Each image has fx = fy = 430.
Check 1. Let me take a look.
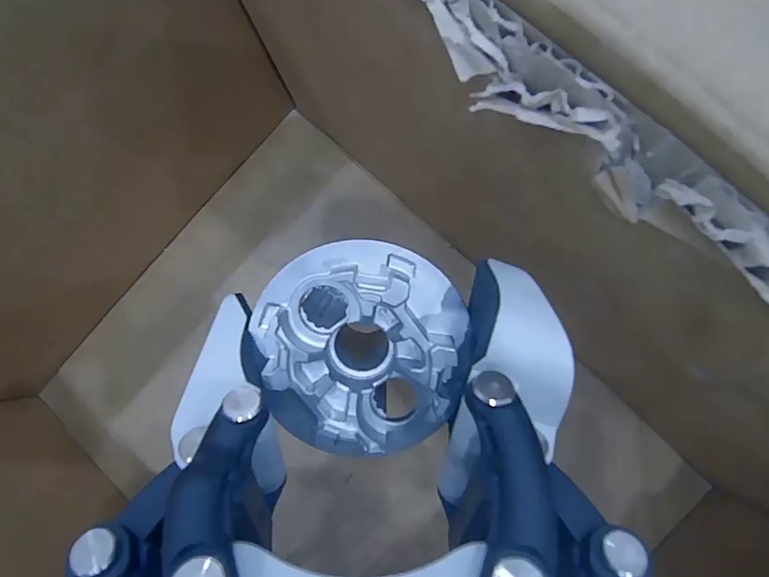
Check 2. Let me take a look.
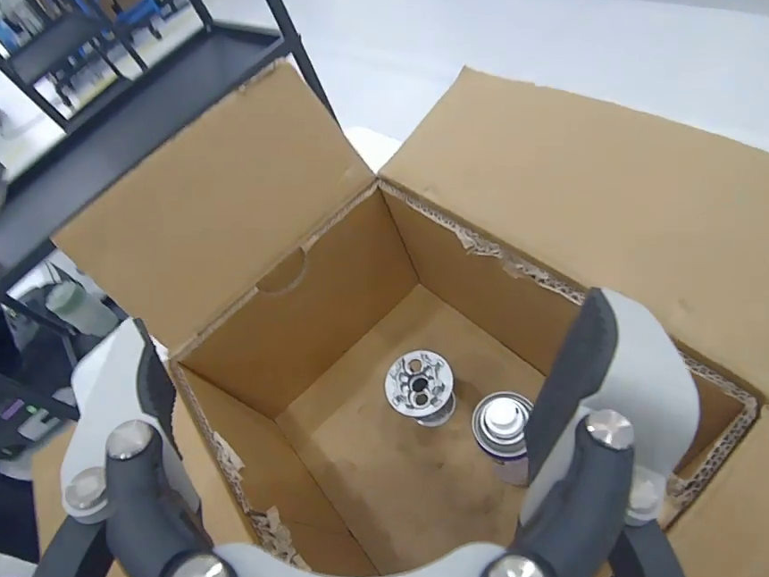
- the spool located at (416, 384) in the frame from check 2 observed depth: 37.3 centimeters.
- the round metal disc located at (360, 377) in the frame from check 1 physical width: 5.3 centimeters.
